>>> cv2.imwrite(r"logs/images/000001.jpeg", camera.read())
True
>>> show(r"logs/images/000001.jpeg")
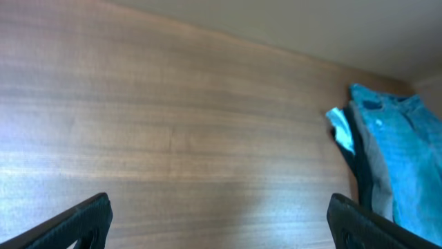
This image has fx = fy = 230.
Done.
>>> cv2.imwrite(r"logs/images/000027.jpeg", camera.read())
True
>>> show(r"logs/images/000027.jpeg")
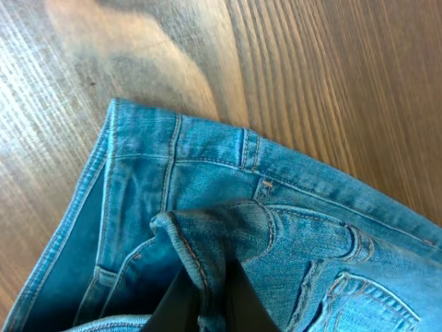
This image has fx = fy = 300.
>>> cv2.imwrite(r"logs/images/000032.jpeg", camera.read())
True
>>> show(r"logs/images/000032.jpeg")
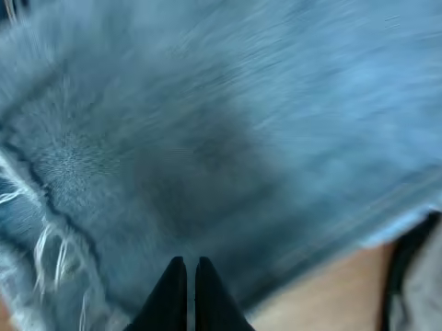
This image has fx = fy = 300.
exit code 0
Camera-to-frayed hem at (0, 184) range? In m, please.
approx. 0.107 meters
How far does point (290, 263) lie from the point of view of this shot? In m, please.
approx. 0.163 meters
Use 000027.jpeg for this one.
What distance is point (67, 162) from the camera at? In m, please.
approx. 0.190 meters
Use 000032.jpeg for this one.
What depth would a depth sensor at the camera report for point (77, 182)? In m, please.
approx. 0.123 meters
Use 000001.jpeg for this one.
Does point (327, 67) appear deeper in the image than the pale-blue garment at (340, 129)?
yes
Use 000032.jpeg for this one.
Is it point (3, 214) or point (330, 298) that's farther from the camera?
point (330, 298)
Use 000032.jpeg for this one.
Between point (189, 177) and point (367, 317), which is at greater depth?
point (367, 317)
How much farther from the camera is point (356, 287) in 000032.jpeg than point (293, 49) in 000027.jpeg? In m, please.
0.130 meters
